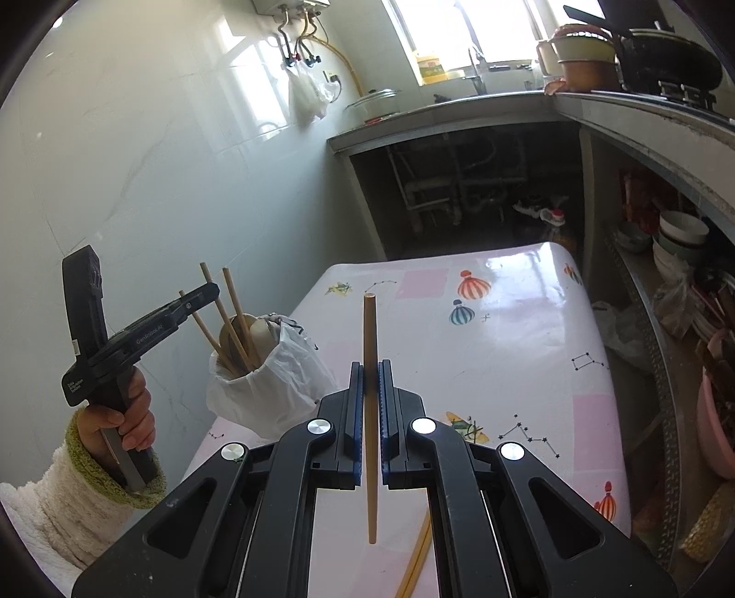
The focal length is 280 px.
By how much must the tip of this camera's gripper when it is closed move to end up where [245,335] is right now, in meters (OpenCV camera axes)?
(-0.143, -0.001, 0.155)

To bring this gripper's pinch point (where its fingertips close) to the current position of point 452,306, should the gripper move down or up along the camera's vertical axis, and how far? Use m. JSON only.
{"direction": "up", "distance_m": 0.032}

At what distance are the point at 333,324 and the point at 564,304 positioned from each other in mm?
410

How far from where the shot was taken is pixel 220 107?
0.61 meters

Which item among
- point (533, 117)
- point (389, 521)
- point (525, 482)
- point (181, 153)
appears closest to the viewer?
point (525, 482)

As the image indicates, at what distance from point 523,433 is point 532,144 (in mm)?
1263

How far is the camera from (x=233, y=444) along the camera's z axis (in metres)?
0.07

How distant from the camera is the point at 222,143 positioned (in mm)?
644

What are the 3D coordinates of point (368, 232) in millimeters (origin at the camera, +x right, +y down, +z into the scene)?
(-36, -348, 1373)

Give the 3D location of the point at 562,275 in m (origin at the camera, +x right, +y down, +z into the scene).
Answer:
(0.328, -0.048, 0.415)

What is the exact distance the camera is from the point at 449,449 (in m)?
0.07

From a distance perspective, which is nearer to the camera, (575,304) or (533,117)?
(575,304)

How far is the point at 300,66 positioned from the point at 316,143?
375 millimetres

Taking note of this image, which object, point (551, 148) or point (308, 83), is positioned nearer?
point (308, 83)

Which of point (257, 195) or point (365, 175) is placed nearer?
point (257, 195)

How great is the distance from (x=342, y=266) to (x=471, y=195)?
973 mm

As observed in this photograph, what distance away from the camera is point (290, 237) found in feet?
3.02

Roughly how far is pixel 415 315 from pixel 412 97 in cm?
139.3

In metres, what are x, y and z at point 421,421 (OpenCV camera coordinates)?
(0.014, 0.036, 0.080)

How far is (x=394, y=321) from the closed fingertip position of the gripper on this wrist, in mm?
354

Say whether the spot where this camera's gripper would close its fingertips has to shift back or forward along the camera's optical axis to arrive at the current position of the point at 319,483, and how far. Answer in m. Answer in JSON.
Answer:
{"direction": "back", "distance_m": 0.063}

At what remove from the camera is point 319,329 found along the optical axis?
1.756ft

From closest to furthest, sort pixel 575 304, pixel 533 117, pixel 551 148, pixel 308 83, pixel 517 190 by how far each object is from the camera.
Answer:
pixel 575 304 → pixel 533 117 → pixel 308 83 → pixel 551 148 → pixel 517 190

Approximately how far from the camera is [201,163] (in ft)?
1.96

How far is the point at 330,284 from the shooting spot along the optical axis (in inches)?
25.90

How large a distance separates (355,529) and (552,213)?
1103mm

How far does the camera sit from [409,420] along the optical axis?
83 mm
